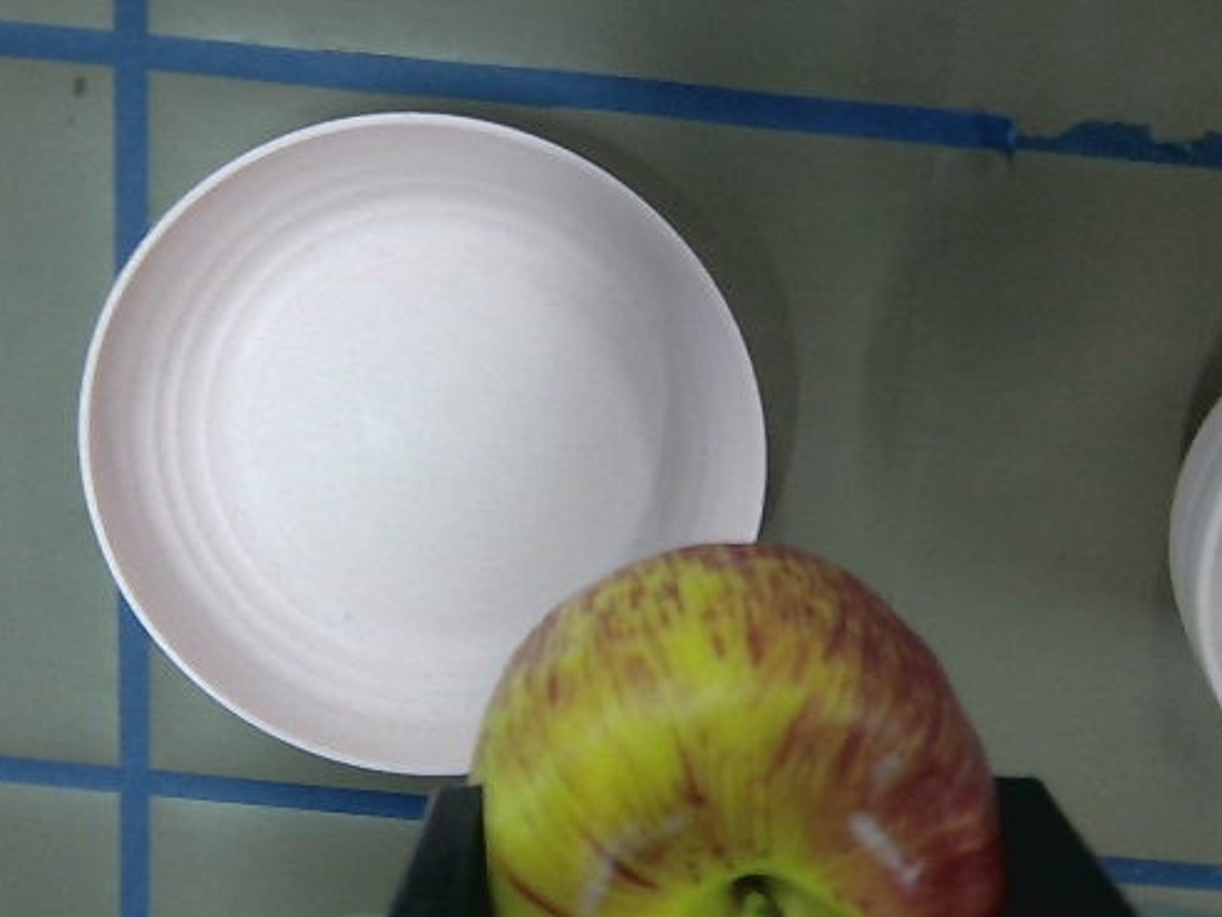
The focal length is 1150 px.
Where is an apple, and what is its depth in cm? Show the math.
Location: (728, 766)
Edge pixels: (473, 780), (992, 780)
Apparent span = 992 - 473 = 519 px
Actual span ≈ 6.2 cm
Depth = focal length × actual span / apparent span = 1150 × 6.2 / 519 = 13.7 cm
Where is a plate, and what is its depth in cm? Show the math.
Location: (416, 381)
Edge pixels: (147, 626), (656, 216)
Apparent span = √((656 - 147)² + (626 - 216)²) = 654 px
Actual span ≈ 19.7 cm
Depth = focal length × actual span / apparent span = 1150 × 19.7 / 654 = 34.6 cm
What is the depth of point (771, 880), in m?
0.13
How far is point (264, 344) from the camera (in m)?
0.35
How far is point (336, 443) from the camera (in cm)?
35.8
